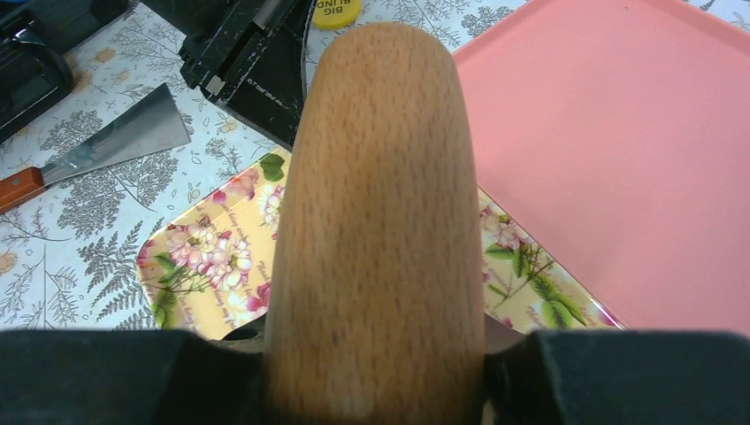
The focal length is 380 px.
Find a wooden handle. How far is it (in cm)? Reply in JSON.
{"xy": [373, 354], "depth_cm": 5.0}
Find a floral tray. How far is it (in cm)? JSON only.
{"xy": [207, 257], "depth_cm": 27.0}
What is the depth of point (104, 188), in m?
0.315
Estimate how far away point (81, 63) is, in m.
0.389
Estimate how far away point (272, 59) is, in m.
0.234
